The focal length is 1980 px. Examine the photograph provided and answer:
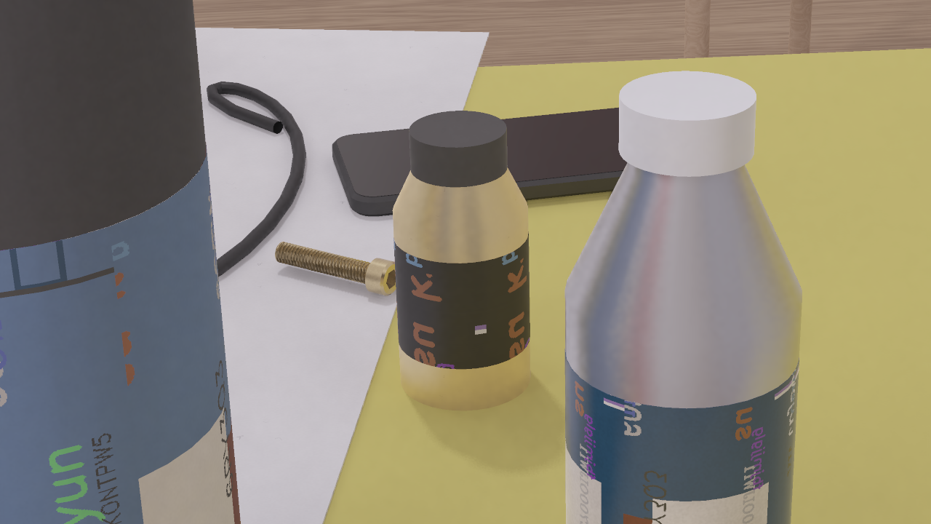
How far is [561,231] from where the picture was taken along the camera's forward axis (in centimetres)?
74.4

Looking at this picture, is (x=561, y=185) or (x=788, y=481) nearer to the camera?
(x=788, y=481)

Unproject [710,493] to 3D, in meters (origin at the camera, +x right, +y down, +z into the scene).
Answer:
(0.056, 0.052, 0.448)

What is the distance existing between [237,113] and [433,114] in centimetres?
24.7

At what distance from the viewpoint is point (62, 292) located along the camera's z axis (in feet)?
1.27

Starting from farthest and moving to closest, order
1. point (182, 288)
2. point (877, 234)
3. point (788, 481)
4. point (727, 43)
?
1. point (727, 43)
2. point (877, 234)
3. point (788, 481)
4. point (182, 288)

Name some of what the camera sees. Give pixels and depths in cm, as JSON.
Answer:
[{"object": "bottle", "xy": [682, 323], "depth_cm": 43.1}]

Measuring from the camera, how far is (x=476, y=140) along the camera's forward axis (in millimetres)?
598

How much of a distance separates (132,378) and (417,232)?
211mm

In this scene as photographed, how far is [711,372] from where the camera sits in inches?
17.11

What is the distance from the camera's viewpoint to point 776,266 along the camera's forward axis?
1.448 ft

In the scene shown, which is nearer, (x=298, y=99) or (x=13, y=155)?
(x=13, y=155)

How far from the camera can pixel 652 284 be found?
0.43 metres

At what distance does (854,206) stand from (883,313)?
0.09 m

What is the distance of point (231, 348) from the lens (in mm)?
665

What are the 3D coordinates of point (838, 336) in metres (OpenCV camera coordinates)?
(0.125, 0.025, 0.664)

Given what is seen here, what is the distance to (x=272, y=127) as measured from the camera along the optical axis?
83.4cm

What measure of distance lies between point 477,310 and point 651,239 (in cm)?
18.3
